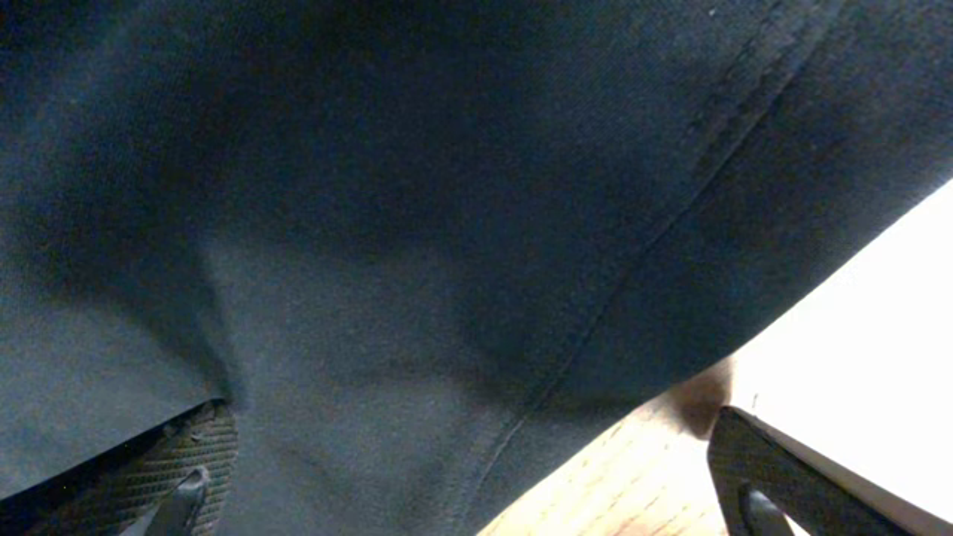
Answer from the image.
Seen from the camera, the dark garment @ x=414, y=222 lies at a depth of 3 inches.
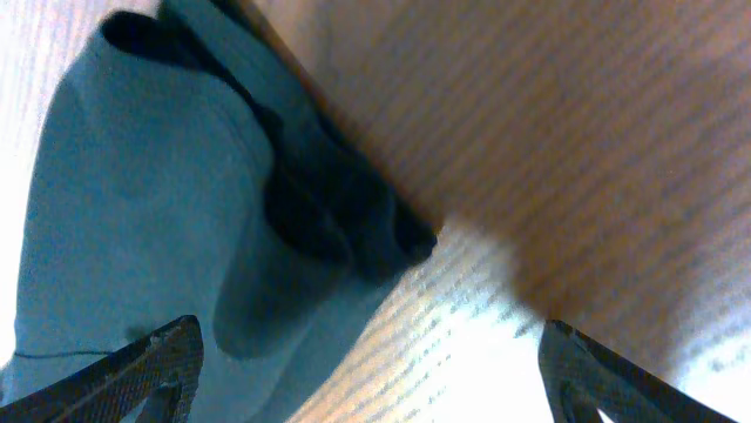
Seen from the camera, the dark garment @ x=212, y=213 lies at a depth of 5 inches.
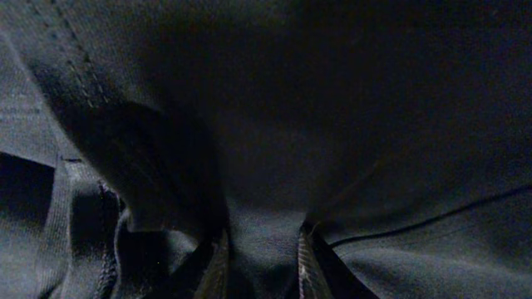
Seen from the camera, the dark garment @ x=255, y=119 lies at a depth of 3 inches.
